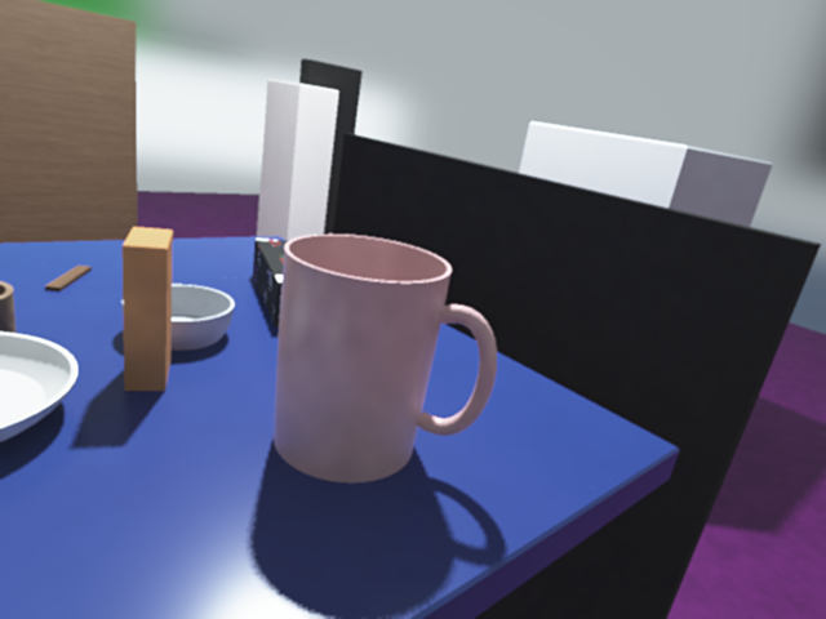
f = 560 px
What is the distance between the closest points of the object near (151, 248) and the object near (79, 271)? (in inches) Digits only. 6.2
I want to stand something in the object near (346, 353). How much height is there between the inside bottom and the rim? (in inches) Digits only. 4.6
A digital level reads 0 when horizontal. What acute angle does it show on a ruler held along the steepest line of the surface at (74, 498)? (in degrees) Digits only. 0
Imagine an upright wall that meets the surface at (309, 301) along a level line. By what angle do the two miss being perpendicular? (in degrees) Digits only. 90
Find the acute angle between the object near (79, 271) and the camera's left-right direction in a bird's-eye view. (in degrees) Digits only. 83
